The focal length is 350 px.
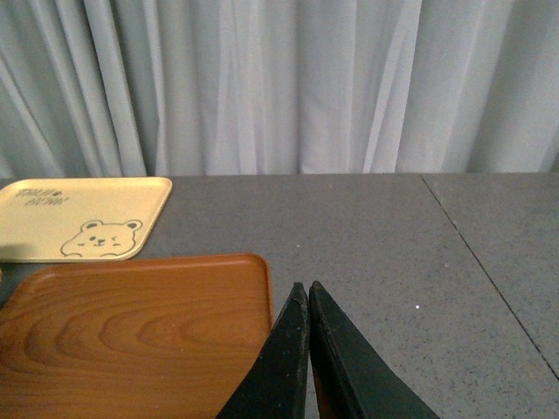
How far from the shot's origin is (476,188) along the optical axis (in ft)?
2.081

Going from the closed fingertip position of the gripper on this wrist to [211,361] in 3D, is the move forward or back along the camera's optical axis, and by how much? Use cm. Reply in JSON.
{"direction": "forward", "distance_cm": 24.8}

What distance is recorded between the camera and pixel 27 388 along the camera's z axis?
0.328m

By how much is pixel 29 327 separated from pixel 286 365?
43.6cm

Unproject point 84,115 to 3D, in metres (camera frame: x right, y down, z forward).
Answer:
(-0.347, -0.174, 0.612)

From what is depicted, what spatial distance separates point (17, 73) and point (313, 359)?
72.5cm

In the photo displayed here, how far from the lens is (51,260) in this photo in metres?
0.474

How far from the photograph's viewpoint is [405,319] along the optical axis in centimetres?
38.9

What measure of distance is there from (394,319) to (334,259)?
11.6 centimetres

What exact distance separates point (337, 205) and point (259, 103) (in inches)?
8.88

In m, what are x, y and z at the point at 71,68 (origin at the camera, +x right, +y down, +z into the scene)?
(-0.343, -0.239, 0.566)

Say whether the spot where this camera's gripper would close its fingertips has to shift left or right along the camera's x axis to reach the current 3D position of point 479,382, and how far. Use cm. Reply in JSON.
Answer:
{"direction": "right", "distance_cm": 18.2}

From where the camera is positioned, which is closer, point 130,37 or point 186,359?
point 186,359

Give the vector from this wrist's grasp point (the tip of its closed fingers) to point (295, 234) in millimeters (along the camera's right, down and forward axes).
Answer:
(16, 9, 424)

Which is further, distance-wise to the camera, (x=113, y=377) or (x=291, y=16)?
(x=291, y=16)

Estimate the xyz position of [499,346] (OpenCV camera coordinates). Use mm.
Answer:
(229, 139, 360)

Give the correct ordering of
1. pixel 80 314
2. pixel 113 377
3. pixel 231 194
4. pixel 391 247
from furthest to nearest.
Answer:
pixel 231 194 → pixel 391 247 → pixel 80 314 → pixel 113 377

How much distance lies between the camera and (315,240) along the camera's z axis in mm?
512

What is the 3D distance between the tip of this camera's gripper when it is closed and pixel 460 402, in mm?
302

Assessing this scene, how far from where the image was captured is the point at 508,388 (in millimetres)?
322

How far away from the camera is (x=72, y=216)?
0.568m

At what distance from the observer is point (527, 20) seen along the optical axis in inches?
21.46

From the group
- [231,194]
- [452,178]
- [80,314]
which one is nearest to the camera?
[80,314]

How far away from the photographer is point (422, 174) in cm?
67.8

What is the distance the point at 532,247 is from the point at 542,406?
25.8 cm

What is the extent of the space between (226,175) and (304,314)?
0.619 m
